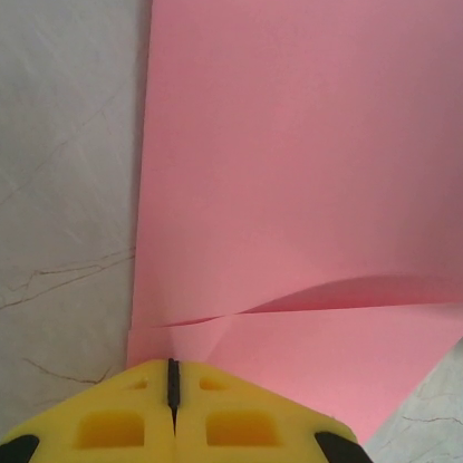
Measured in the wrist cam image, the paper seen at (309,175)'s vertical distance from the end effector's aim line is 37 mm up.
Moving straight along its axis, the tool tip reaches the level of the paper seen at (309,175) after 29 mm.
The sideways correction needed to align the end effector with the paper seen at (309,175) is 32 mm to the right.
